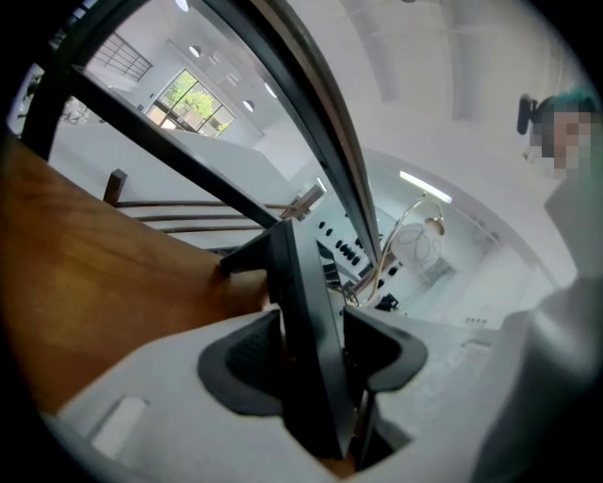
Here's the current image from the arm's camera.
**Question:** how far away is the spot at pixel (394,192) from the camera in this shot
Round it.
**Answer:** 3.4 m

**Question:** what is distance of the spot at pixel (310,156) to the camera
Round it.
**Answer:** 2.9 m

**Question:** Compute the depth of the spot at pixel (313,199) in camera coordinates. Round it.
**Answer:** 2.1 m

